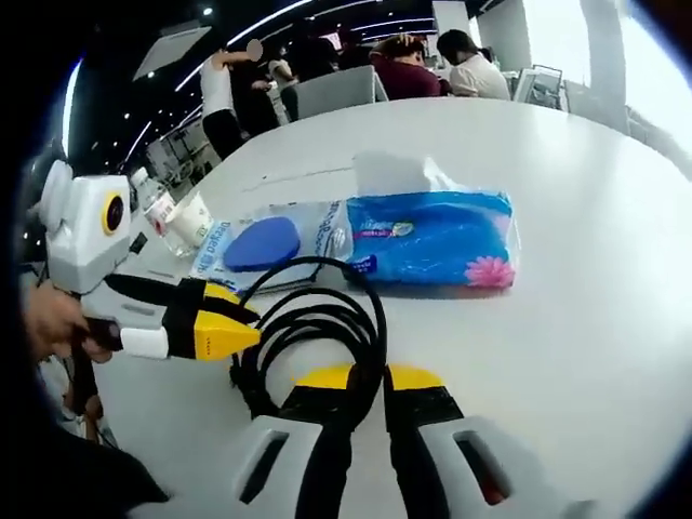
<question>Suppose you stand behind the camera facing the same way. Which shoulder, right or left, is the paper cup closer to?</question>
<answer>left</answer>
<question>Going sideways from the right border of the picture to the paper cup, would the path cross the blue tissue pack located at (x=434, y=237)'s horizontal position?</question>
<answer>yes</answer>
